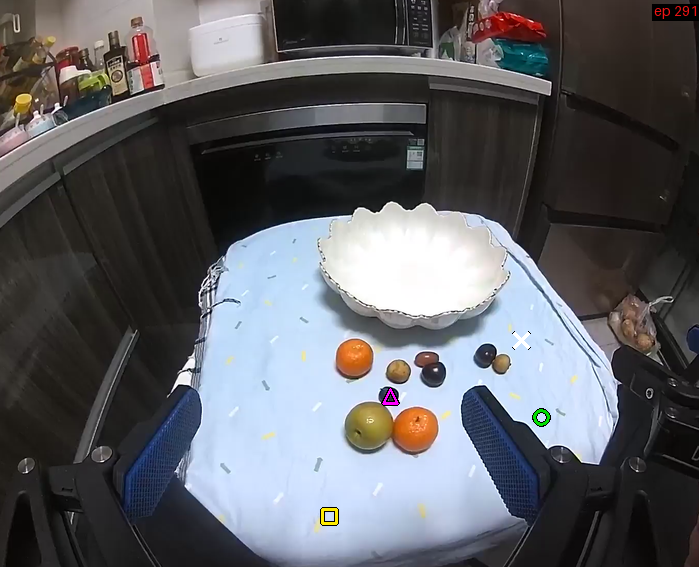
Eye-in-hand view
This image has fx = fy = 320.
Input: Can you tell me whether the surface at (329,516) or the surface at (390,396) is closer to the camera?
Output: the surface at (329,516)
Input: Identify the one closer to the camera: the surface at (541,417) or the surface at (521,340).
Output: the surface at (541,417)
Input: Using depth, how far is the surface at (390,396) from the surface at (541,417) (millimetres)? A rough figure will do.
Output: 188 mm
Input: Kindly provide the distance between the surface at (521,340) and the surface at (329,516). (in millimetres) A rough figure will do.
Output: 330 mm
